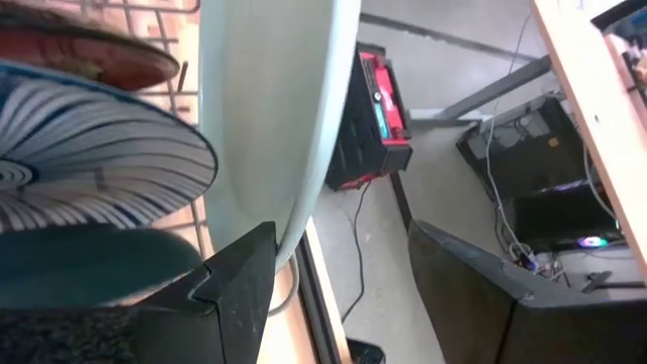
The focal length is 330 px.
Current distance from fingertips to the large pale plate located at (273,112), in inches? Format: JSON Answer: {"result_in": 2.5}
